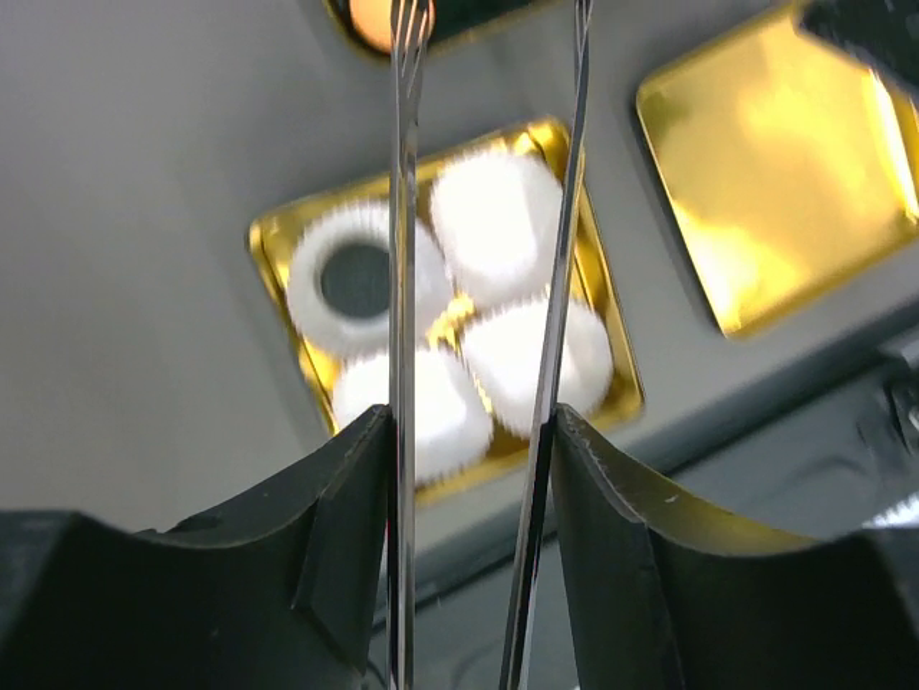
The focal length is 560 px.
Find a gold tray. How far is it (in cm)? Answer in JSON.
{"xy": [783, 147], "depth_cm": 35.8}
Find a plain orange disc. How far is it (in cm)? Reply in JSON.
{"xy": [375, 22], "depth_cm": 29.0}
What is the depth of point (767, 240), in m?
0.37
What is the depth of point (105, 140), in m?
0.29
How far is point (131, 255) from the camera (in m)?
0.30
